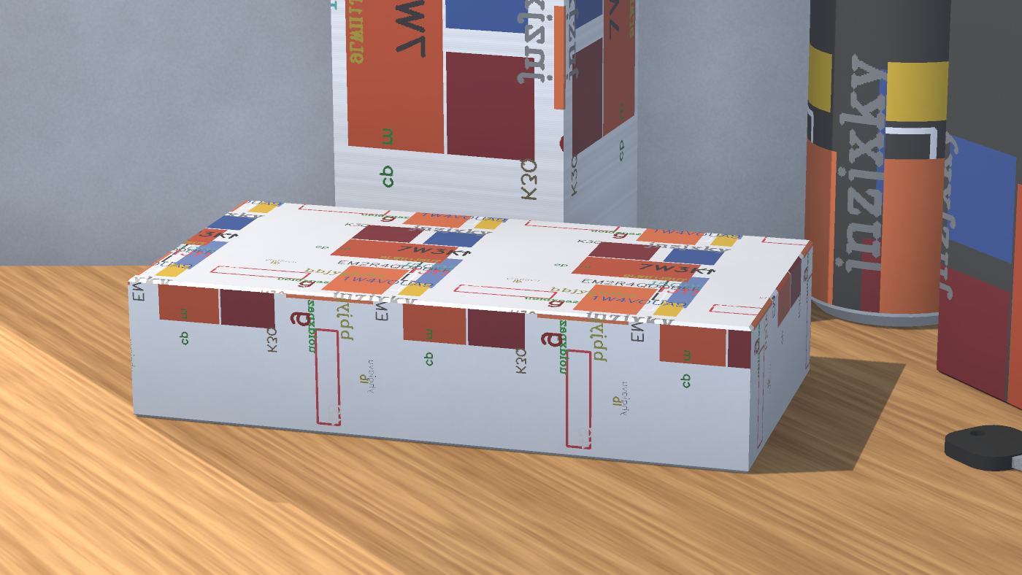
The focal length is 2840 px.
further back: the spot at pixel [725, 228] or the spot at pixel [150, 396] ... The spot at pixel [725, 228]
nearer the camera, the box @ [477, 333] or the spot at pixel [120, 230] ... The box @ [477, 333]
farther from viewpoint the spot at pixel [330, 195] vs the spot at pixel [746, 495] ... The spot at pixel [330, 195]
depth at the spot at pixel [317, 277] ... 72 cm
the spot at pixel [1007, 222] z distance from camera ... 73 cm
